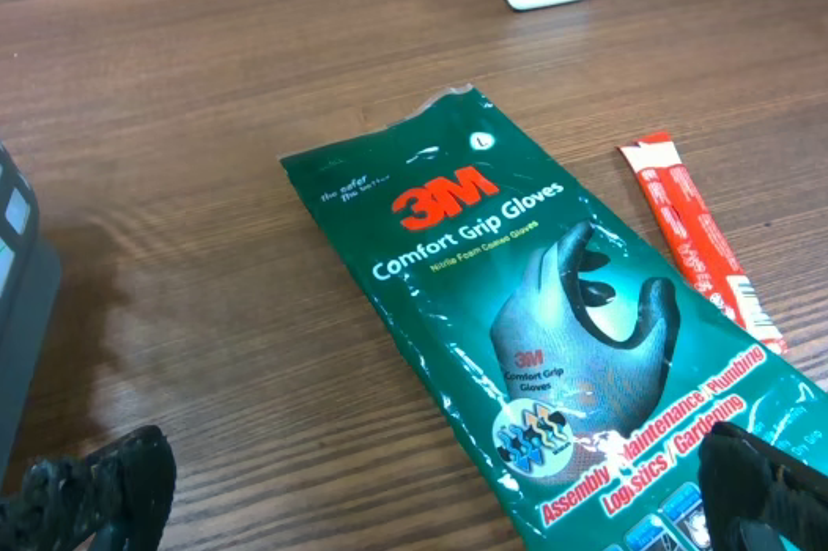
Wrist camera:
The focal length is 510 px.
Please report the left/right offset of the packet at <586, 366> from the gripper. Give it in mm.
Compared with the fingertips, the packet at <586, 366> sits off to the side by 62 millimeters right.
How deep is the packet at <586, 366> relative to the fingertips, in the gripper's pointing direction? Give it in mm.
Looking down the gripper's axis, the fingertips are behind the packet at <586, 366> by 106 millimeters.
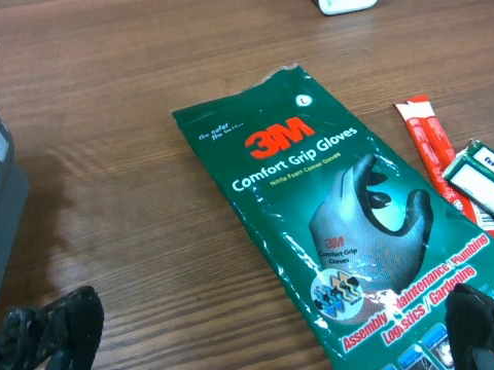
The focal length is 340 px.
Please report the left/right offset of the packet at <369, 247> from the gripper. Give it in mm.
Compared with the fingertips, the packet at <369, 247> sits off to the side by 61 millimeters right.
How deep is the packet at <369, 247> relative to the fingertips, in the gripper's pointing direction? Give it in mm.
Looking down the gripper's axis, the fingertips are behind the packet at <369, 247> by 106 millimeters.
